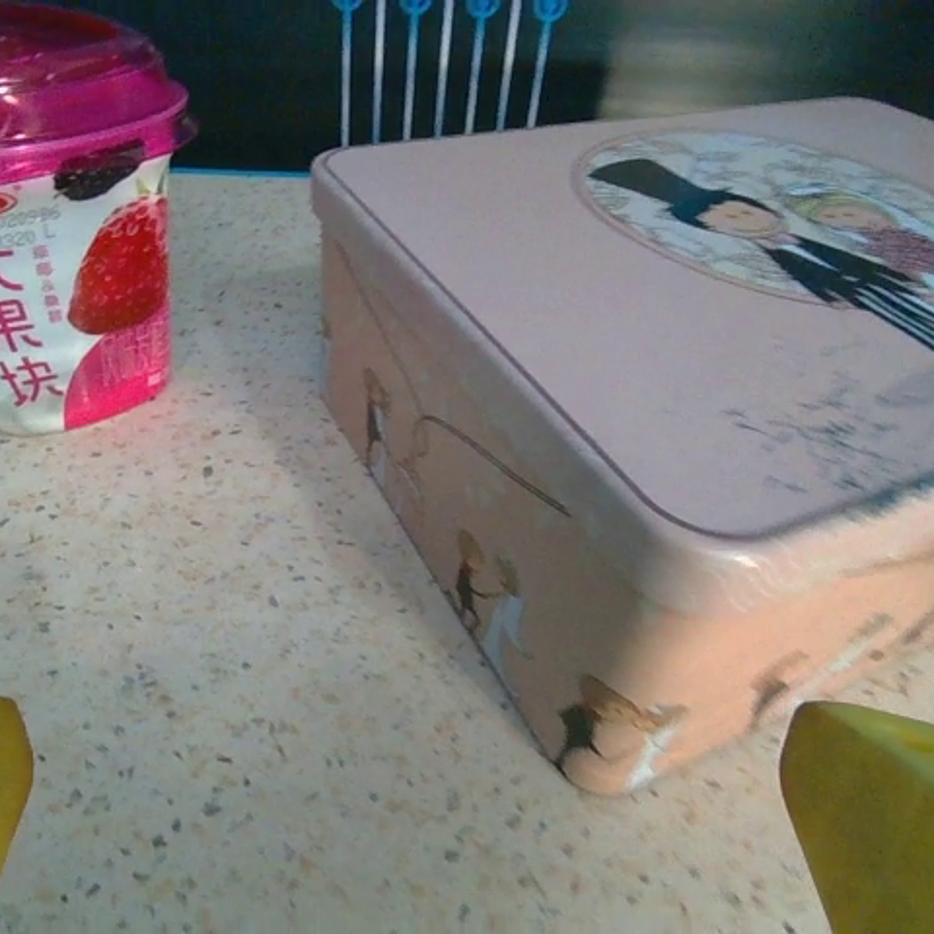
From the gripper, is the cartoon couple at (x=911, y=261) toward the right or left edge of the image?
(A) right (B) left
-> (A) right
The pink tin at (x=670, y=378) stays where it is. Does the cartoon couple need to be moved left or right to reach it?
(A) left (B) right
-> (A) left
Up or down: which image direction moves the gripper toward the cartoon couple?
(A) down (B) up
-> (B) up
